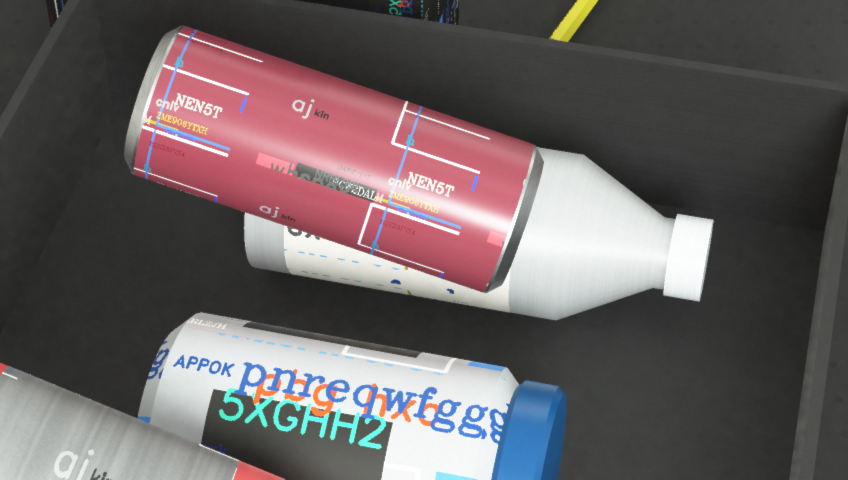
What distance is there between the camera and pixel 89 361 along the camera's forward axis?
0.735 meters

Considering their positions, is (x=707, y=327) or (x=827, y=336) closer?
(x=827, y=336)

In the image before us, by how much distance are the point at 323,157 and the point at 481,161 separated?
52mm

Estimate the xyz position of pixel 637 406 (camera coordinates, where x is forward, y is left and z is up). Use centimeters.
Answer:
(72.0, -7.6, -6.0)

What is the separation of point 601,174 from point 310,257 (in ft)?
0.359

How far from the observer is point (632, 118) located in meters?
0.763

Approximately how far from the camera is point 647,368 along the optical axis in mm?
732

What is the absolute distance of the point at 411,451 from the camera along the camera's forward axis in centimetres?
61.8

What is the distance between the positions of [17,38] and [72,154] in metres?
0.103

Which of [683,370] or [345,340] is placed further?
[683,370]

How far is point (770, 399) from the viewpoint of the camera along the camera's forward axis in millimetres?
722

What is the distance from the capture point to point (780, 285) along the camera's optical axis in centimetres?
76.1

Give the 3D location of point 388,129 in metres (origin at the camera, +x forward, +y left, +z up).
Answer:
(0.659, 0.012, 0.036)

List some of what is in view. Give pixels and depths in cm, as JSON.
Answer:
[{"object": "can", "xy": [332, 159], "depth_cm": 65.4}]

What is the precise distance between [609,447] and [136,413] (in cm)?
16.9

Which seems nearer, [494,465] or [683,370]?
[494,465]

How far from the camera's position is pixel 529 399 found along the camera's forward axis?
631 mm

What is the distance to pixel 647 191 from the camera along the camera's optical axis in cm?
78.8
